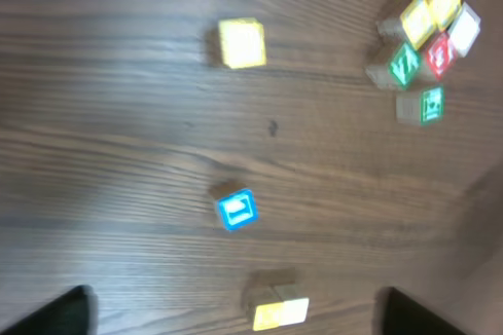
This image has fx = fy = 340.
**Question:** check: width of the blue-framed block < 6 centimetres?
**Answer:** Yes

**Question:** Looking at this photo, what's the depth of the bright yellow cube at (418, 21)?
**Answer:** 29.3 centimetres

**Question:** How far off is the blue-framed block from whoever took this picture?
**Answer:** 28.4 centimetres

